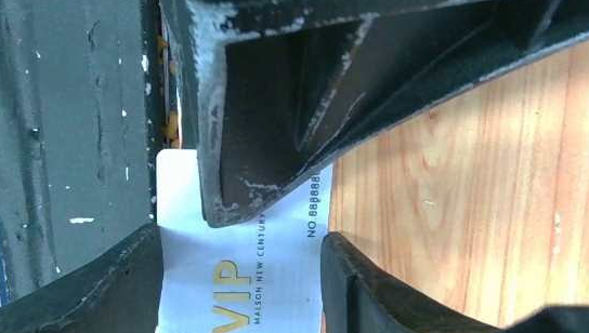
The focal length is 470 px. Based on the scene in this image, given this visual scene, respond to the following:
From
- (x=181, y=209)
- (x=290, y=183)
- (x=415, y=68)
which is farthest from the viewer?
(x=181, y=209)

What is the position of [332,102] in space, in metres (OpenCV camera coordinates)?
(0.007, -0.012, 0.088)

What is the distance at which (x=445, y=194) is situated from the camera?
147 mm

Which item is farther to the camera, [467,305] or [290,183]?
[467,305]

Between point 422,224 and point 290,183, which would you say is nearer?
point 290,183

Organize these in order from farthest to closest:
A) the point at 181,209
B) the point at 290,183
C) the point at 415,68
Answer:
the point at 181,209, the point at 290,183, the point at 415,68

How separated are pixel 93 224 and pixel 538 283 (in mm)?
148

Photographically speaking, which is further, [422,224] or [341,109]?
[422,224]

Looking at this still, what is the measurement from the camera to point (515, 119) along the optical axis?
14.2cm

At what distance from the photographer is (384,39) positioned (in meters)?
0.079

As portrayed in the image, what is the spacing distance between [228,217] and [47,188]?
3.18 inches

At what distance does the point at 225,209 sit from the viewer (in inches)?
4.46

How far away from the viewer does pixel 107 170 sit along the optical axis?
0.155 meters

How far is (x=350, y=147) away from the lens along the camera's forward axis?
0.107m

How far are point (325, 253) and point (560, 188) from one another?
7.3 centimetres

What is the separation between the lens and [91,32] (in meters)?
0.149

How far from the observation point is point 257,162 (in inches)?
3.94

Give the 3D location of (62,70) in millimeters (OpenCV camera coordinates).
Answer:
(-78, -32, 151)

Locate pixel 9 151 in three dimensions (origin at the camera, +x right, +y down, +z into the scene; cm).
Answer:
(-10.0, -0.5, 15.6)

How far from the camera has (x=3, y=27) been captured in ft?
0.490

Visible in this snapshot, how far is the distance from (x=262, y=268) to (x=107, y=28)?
0.305 feet

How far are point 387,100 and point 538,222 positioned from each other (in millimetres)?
79

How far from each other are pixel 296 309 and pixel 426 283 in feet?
0.141
